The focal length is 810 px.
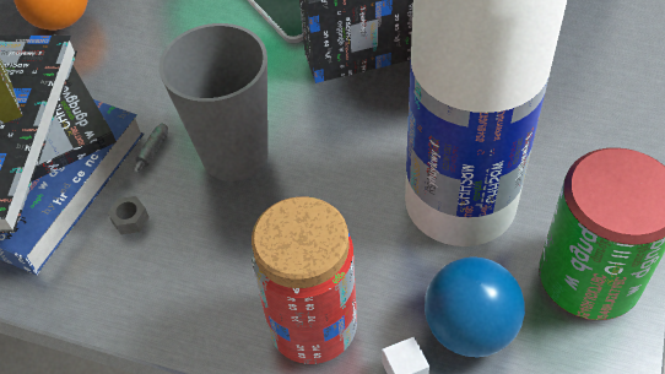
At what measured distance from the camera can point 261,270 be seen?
1.589ft

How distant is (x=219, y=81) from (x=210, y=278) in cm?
15.9

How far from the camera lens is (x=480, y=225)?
594 mm

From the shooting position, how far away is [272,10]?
76.9 cm

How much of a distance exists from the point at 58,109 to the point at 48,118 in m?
0.02

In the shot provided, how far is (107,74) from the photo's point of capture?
0.74m

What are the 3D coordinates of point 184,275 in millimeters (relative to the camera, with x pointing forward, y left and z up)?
(614, 111, -67)

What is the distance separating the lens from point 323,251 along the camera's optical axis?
0.48 meters

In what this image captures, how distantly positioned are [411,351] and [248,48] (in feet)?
0.84

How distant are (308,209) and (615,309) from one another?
230 millimetres

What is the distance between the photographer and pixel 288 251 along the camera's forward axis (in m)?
0.48

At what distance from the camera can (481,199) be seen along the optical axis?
567 mm

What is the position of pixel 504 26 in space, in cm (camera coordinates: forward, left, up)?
(43.5, -9.2, 8.6)

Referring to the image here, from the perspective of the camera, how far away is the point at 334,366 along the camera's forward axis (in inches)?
22.30
